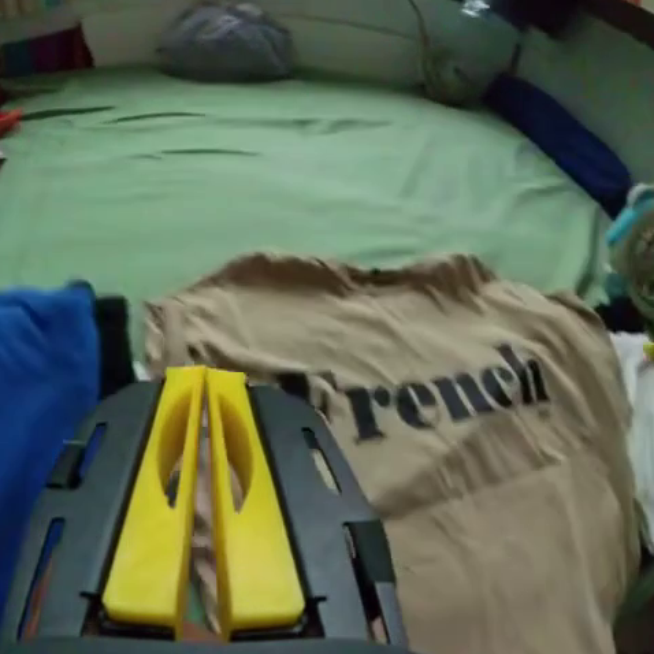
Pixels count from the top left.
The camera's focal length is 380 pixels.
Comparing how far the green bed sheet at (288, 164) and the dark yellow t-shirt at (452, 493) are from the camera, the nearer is the dark yellow t-shirt.
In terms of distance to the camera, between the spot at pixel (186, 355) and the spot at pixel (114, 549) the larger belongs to the spot at pixel (186, 355).
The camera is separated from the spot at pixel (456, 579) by 33.3 cm.
